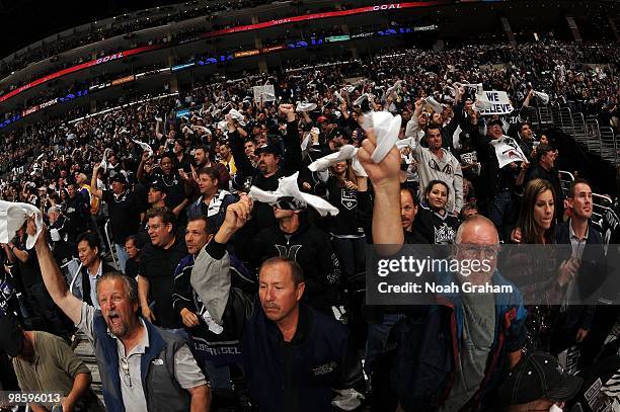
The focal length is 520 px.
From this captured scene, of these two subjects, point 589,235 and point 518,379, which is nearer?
point 518,379

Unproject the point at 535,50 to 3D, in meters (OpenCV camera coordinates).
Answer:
(15.05, -10.41, 35.00)

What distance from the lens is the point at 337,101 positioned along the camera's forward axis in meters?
12.2

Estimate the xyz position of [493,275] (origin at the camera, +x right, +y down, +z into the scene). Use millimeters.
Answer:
(741, 282, 2113)

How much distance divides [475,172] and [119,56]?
1591 inches

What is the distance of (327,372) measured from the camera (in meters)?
2.46

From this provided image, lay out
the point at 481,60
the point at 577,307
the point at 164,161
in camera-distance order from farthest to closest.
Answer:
the point at 481,60 → the point at 164,161 → the point at 577,307

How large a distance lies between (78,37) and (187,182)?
1761 inches

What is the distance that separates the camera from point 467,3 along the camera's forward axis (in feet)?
145

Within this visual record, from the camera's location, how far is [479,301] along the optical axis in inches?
80.2

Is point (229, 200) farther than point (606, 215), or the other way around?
point (229, 200)

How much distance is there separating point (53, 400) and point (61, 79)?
150 ft

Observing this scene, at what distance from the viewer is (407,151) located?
5.93 metres

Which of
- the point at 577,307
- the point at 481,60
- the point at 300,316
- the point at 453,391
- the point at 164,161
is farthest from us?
the point at 481,60

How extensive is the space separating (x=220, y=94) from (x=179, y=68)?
1009 centimetres

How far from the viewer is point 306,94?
2080 cm

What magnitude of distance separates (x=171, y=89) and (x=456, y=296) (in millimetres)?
43025

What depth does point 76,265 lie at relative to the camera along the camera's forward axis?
23.4 feet

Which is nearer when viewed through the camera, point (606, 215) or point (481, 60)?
point (606, 215)

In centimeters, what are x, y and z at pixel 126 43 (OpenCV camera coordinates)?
(-1509, -1339, 4303)

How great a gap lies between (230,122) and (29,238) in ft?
13.7

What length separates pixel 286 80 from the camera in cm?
3331

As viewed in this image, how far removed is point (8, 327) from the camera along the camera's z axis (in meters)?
2.92
